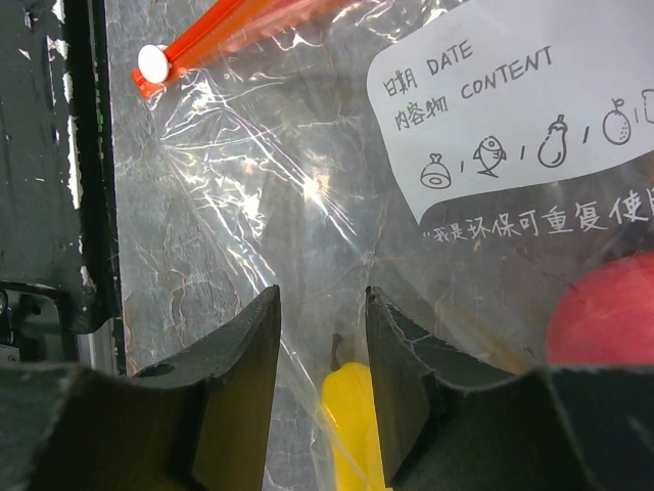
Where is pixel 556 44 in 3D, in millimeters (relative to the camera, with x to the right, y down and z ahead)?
(57, -50, 98)

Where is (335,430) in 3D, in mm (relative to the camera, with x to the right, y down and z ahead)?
(4, 81, 177)

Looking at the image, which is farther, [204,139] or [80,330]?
[80,330]

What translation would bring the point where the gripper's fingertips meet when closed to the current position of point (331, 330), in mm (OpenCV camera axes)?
(4, 28, 65)

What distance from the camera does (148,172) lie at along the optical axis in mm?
205

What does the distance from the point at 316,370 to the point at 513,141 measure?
16.0cm

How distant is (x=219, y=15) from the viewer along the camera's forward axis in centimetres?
15.9

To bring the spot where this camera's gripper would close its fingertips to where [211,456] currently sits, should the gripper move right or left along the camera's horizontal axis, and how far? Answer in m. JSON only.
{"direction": "left", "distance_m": 0.017}

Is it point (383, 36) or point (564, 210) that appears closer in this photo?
point (564, 210)

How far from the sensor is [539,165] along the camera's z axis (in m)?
0.108

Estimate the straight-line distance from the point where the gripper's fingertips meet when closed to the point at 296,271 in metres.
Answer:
0.060

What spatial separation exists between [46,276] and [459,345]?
0.771 ft

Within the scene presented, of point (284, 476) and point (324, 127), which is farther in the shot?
point (284, 476)

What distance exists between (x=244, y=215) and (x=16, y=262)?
14.3 centimetres

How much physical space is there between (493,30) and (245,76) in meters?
0.118

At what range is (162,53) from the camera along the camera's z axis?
17.1 centimetres

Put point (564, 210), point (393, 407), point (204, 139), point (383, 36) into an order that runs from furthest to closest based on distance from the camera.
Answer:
point (204, 139) > point (383, 36) > point (564, 210) > point (393, 407)

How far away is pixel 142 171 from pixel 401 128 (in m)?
0.142

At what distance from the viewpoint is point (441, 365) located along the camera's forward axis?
0.077m

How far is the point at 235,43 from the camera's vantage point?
0.173m

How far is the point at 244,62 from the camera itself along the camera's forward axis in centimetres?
18.3

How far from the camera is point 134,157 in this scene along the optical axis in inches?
8.02

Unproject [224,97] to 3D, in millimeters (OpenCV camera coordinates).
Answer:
(-49, -71, 189)

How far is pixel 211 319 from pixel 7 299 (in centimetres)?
12.2

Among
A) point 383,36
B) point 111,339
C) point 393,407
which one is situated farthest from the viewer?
point 111,339

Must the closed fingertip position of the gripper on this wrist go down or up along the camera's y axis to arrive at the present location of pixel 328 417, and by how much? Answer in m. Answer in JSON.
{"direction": "down", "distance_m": 0.064}

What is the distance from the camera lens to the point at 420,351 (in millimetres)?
87
